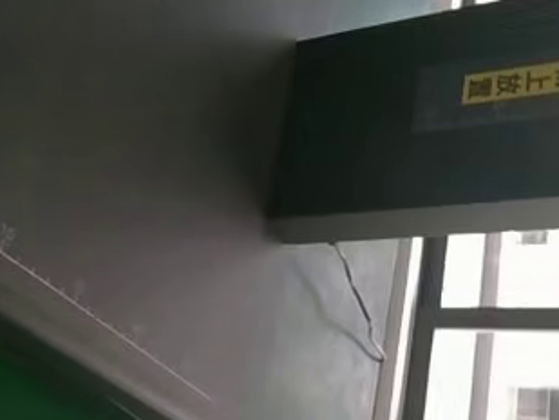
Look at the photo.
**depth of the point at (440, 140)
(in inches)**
Estimated at 19.9in.

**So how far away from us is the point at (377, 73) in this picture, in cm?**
55.5cm, roughly.

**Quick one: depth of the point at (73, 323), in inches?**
Depth: 12.9in.

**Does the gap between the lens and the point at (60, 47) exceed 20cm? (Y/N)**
Y

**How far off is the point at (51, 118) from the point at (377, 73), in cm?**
~28.2cm

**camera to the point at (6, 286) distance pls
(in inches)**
Around 11.4in.

